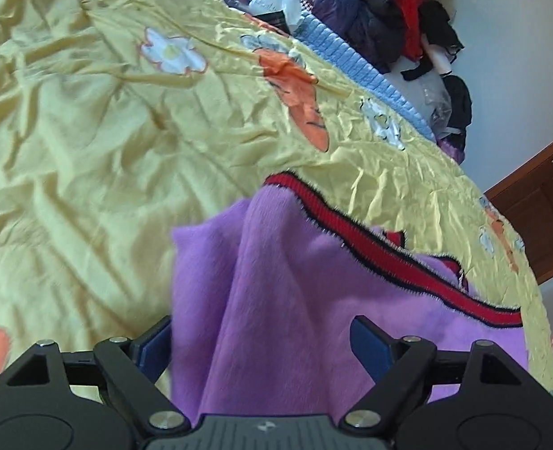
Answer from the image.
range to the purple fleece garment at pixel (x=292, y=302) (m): 0.151
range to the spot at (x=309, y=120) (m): 0.333
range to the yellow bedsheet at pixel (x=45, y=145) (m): 0.147
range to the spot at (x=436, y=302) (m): 0.263
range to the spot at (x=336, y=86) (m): 0.420
